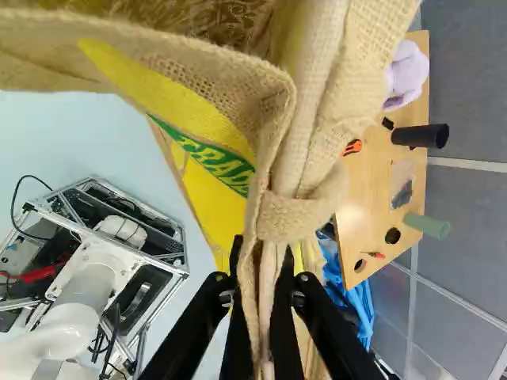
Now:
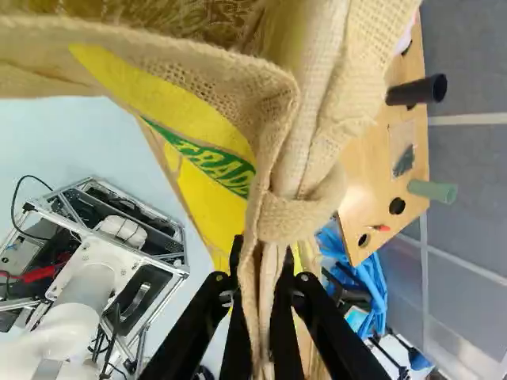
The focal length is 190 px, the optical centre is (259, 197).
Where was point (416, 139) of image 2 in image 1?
[415, 177]
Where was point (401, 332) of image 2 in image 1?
[383, 357]
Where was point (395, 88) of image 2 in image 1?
[400, 129]
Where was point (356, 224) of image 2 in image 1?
[353, 249]
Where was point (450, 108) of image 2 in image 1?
[448, 151]
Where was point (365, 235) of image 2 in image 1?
[361, 261]
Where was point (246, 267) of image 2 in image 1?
moved
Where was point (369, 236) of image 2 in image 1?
[365, 262]
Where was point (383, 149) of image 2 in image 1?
[385, 182]
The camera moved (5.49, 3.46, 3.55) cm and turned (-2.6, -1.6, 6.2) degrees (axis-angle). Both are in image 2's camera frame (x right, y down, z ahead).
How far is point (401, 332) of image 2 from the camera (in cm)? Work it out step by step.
Same point in image 1: (383, 357)
Lens distortion: too large to triangulate
Estimated depth ≈ 204.4 cm
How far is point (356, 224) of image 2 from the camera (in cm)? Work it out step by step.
Same point in image 1: (353, 249)
Lens distortion: small
Corrected for the turn = (353, 249) rotated by (2.6, 1.6, -6.2) degrees = (363, 230)
Shift in x = 363 - 356 = 7 px, too small to triangulate
Estimated depth ≈ 85.0 cm
